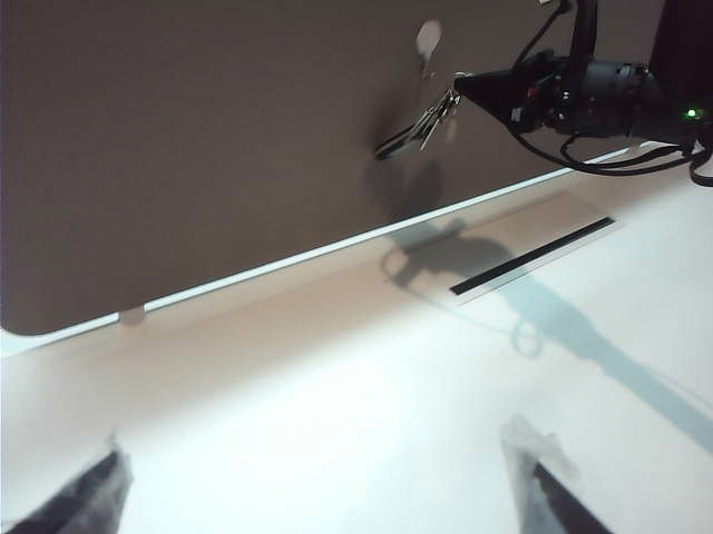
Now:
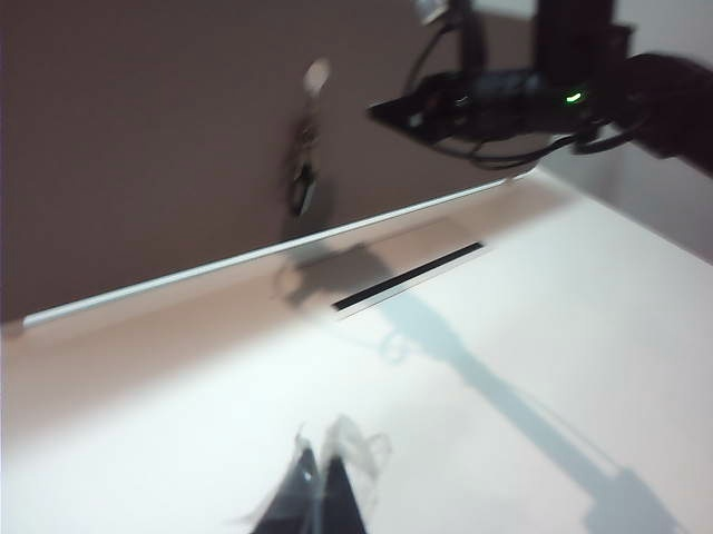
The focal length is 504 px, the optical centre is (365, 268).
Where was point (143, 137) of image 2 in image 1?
[252, 111]
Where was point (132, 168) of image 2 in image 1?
[242, 146]
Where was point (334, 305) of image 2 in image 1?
[451, 289]
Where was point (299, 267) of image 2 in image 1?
[406, 251]
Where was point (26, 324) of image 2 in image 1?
[146, 309]
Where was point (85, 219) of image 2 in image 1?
[198, 202]
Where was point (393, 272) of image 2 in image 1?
[512, 253]
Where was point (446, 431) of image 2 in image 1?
[593, 433]
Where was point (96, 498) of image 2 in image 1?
[219, 495]
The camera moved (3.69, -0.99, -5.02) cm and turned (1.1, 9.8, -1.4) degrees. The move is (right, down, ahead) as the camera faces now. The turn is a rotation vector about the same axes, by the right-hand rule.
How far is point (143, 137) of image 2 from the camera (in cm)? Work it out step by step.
In image 1: (252, 111)
Lens distortion: small
Corrected for the turn = (252, 111) rotated by (-1.1, -9.8, 1.4) degrees = (162, 109)
Disparity in y = 109 - 137 = -28 px
Pixels from centre = 109 - 268 = -159 px
Depth = (focal length * move down - pixels from centre * move ahead) / disparity = (504 * (-0.99) - (-159) * (-5.02)) / (-28) = (-498.96 - 798.18) / (-28) = -1297.14 / (-28) = 46.3 cm
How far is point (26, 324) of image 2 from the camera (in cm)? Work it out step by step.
In image 1: (146, 309)
Lens distortion: small
Corrected for the turn = (146, 309) rotated by (-1.1, -9.8, 1.4) degrees = (32, 316)
Disparity in y = 316 - 324 = -8 px, too small to triangulate
Depth ~ 50.4 cm
